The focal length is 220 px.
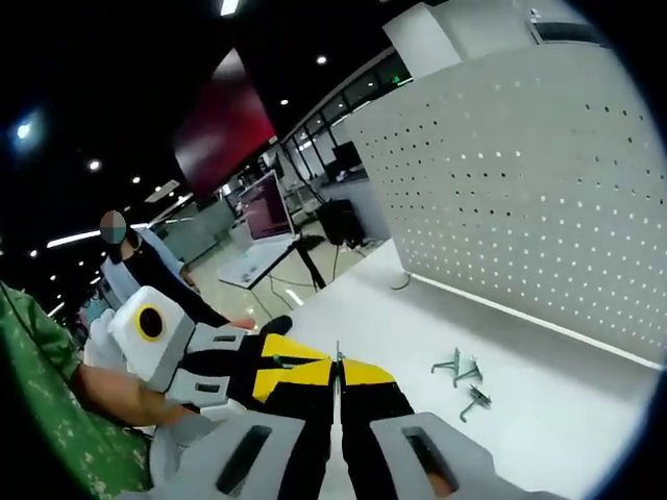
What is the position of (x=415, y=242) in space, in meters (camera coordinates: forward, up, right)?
(0.413, 0.031, 0.154)

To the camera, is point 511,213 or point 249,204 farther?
point 249,204

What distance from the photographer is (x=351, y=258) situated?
2506mm

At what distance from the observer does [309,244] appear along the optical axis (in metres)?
3.547

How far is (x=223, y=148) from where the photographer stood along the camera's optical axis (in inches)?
22.56

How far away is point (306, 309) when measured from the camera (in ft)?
1.841

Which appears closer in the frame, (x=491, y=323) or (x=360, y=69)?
(x=491, y=323)

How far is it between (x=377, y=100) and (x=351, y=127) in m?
0.096

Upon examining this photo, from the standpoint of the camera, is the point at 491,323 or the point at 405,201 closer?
the point at 491,323

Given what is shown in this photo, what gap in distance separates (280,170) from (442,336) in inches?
120.34

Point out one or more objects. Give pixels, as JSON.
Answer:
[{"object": "table", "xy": [563, 417]}]

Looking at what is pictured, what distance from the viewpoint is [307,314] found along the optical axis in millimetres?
542

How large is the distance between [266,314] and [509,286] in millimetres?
2391

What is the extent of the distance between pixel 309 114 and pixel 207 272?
14.720 feet

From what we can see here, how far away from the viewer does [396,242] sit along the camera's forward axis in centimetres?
46.7

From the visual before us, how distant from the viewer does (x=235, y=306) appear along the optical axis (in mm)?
2805

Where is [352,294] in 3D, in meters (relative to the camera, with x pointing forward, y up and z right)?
(0.536, -0.089, 0.039)

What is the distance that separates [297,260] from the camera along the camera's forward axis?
3.235 meters
